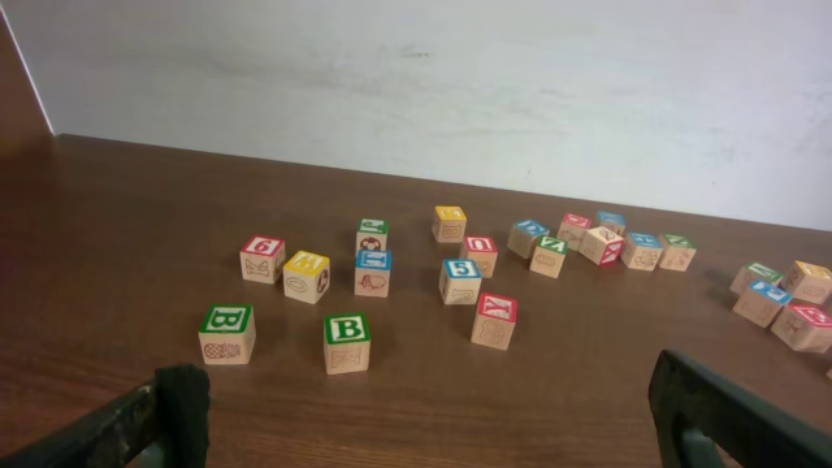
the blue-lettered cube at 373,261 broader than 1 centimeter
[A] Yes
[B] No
A

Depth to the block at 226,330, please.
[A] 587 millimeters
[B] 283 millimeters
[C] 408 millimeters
B

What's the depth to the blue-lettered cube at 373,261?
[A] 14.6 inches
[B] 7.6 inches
A

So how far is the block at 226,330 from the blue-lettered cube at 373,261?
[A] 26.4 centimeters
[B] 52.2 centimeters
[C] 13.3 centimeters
C

